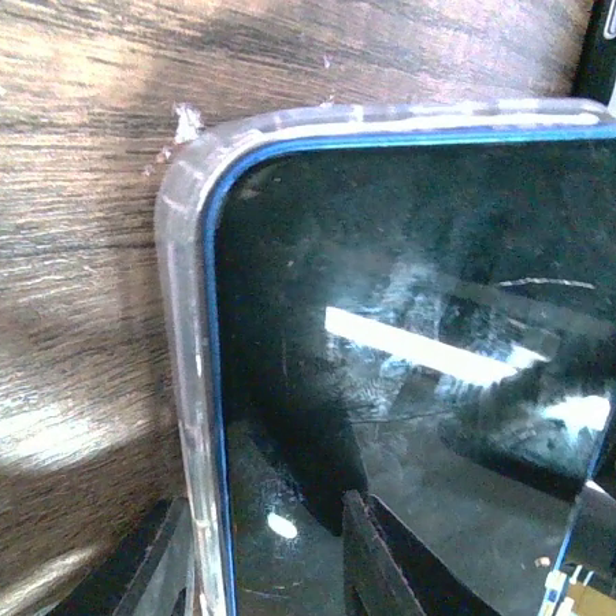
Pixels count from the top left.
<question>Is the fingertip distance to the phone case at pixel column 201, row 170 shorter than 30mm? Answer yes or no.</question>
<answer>No.</answer>
